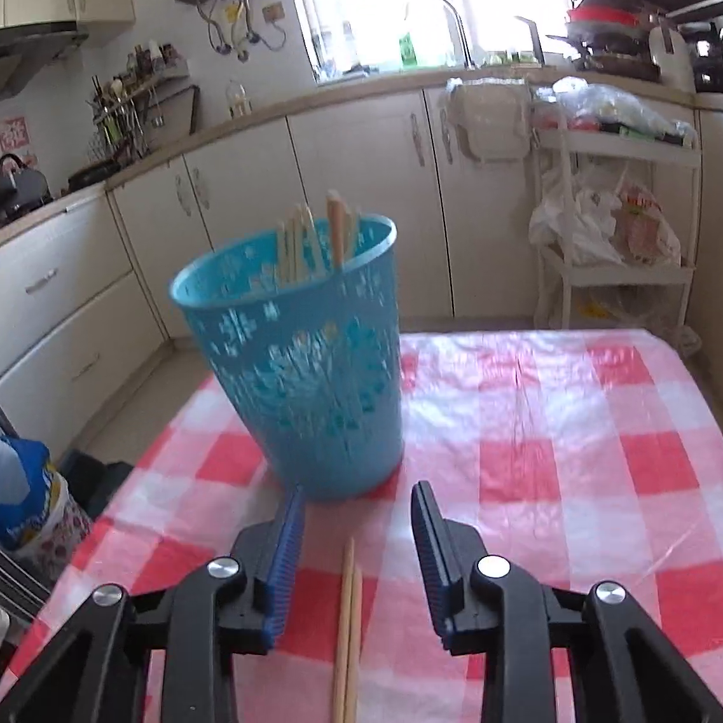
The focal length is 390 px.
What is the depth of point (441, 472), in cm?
26.2
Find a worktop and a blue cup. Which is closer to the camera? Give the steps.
Worktop: pixel (578, 456), depth ≈ 24.2 cm
Blue cup: pixel (299, 361), depth ≈ 17.8 cm
Depths: 17.8 < 24.2
Closer: blue cup
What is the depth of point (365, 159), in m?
0.89
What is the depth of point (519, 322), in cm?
107.8
